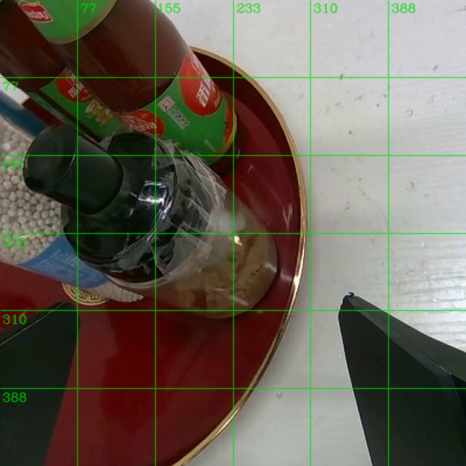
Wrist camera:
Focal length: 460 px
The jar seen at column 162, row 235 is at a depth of 7in.
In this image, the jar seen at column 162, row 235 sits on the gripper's left.
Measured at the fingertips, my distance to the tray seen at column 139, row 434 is 6in.
